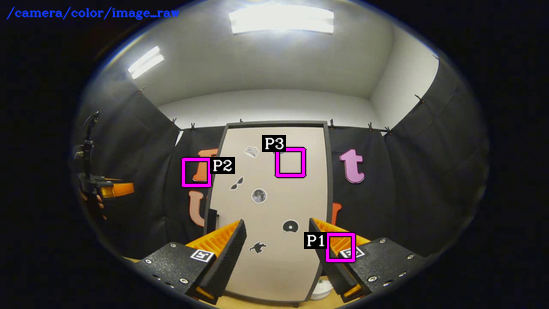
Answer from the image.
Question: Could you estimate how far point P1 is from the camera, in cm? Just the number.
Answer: 7.6

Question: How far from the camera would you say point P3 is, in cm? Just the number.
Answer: 44.8

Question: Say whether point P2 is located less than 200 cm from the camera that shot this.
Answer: Yes

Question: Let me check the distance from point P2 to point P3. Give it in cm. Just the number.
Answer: 73.5

